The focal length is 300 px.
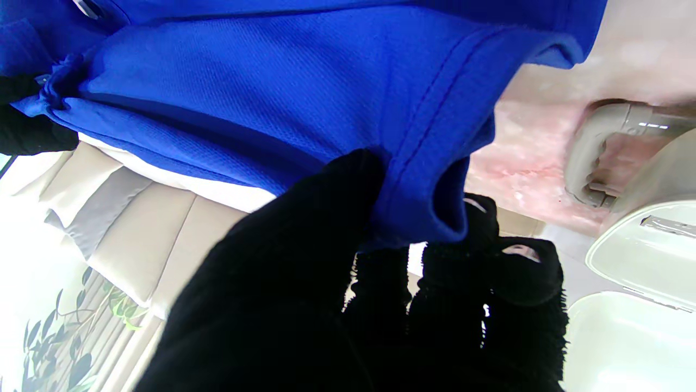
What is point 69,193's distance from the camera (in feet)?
2.271

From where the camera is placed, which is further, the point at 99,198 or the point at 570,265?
the point at 99,198

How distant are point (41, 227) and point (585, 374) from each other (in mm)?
1072

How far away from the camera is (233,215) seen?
0.546 meters

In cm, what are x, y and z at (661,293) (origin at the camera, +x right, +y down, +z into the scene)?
(26.7, 8.0, 25.1)

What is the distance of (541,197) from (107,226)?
772 mm

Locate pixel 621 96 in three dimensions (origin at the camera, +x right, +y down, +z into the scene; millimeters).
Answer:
(158, -61, 172)

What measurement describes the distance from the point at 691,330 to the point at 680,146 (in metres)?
0.238

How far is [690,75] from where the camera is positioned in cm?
14.4

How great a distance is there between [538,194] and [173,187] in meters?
0.641

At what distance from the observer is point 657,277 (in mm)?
255

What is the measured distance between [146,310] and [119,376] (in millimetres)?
117

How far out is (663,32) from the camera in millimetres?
134

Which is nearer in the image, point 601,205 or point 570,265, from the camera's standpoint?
point 601,205

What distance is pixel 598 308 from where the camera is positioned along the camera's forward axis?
33.2 centimetres

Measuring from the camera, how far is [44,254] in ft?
2.178

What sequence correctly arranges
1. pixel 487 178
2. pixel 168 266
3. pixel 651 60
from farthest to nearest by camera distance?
pixel 168 266
pixel 487 178
pixel 651 60

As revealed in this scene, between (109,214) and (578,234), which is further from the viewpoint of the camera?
(109,214)

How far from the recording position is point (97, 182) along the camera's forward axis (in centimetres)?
67.7

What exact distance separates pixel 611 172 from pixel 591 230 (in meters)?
0.152

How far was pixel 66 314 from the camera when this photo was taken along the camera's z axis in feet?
1.930

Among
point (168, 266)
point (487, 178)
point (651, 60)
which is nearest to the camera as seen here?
point (651, 60)

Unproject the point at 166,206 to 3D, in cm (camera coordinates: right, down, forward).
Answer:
(-37.3, 1.1, 59.3)
